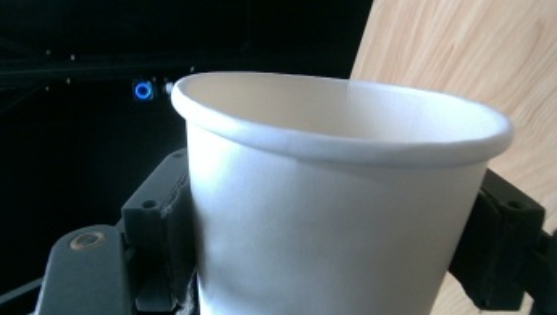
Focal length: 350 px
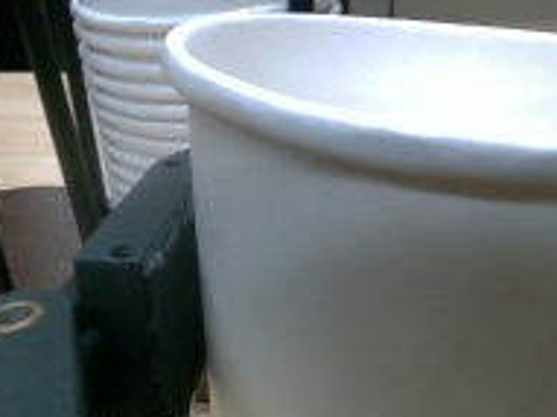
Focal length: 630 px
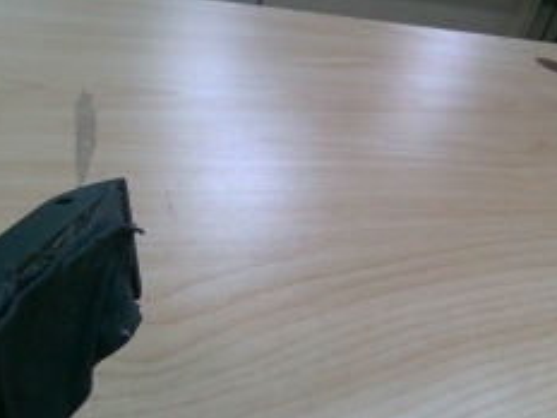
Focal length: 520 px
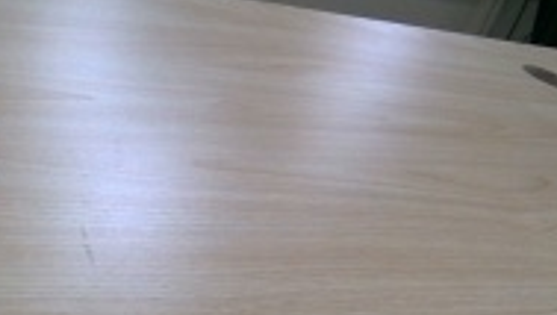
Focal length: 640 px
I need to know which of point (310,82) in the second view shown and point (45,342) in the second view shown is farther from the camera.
point (310,82) in the second view shown
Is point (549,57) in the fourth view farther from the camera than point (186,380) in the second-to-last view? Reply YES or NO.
YES.
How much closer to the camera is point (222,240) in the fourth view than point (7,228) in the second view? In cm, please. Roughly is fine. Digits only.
4
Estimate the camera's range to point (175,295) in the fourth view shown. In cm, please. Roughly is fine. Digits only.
20
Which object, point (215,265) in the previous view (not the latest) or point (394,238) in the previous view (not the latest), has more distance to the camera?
point (394,238) in the previous view (not the latest)
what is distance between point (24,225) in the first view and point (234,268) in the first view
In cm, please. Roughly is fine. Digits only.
177
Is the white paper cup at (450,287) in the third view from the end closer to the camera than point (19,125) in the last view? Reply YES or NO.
YES.
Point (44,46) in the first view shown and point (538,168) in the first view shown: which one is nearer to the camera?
point (538,168) in the first view shown
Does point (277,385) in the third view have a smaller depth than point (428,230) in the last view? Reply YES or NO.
YES.
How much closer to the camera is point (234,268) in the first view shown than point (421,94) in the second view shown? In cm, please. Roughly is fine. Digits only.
4
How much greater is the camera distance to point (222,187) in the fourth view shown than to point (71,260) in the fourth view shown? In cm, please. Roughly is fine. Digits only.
7
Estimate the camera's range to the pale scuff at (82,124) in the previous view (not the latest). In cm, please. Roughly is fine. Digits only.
27
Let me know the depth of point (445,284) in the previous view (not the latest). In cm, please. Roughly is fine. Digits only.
22
